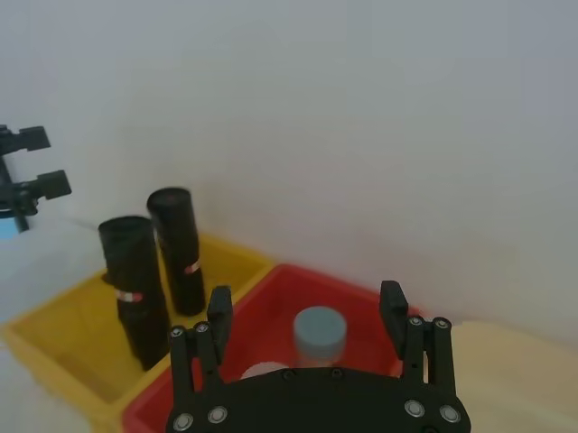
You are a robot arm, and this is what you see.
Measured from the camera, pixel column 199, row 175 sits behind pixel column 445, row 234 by 166 mm.
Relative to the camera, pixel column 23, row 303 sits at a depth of 486 mm.
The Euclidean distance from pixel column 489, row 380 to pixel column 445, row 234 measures 144 mm.
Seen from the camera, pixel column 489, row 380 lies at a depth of 333 mm.
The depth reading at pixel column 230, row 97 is 424 mm.
